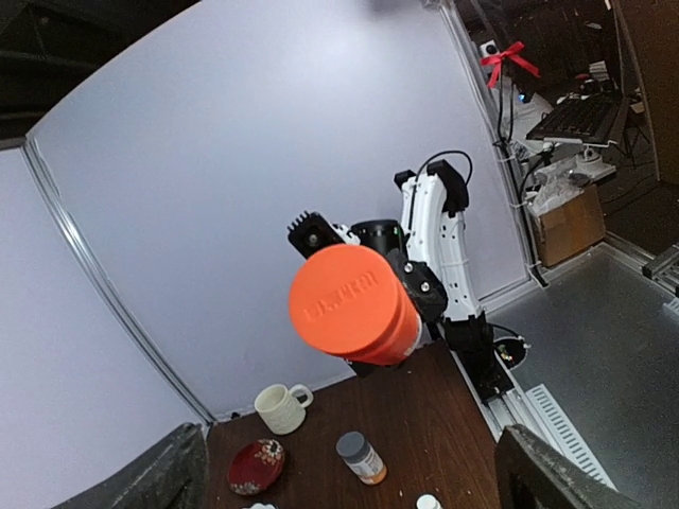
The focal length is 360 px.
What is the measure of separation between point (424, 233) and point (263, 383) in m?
0.682

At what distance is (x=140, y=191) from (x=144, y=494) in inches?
32.66

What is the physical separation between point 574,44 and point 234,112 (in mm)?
3904

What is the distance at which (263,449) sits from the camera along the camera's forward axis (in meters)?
0.742

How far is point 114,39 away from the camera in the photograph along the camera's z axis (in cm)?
234.9

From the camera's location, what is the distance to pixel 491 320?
803mm

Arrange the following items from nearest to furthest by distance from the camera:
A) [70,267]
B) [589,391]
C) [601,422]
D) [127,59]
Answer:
1. [601,422]
2. [589,391]
3. [127,59]
4. [70,267]

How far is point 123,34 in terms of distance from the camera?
232.4 centimetres

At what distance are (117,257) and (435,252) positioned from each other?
0.768 meters

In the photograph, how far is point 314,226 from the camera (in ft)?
0.986

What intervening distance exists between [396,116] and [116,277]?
794 mm

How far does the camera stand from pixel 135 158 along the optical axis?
0.696 m

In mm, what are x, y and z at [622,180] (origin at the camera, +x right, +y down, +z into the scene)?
(2403, -741, 2463)

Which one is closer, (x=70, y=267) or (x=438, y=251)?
(x=438, y=251)

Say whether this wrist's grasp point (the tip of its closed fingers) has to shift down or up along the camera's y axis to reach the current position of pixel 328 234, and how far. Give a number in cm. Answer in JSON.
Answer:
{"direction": "up", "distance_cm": 7.9}

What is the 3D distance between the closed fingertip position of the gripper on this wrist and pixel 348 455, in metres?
0.498

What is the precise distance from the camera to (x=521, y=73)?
486mm

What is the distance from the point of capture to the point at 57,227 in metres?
0.709

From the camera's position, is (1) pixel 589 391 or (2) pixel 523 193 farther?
(2) pixel 523 193

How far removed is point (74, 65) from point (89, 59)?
0.170m

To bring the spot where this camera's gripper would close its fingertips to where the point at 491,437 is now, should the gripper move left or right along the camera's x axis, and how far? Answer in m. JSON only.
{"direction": "right", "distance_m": 0.247}

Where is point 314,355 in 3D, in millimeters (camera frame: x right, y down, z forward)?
(-92, 237, 911)

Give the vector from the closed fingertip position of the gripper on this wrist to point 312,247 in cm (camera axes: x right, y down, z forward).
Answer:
(-3.3, -6.8, 21.3)

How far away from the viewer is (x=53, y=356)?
56.1cm

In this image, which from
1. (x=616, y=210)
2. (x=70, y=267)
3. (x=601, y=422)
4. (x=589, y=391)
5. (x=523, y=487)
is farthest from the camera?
(x=616, y=210)

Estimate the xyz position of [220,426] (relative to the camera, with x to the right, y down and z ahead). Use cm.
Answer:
(-36.6, 45.8, 89.6)
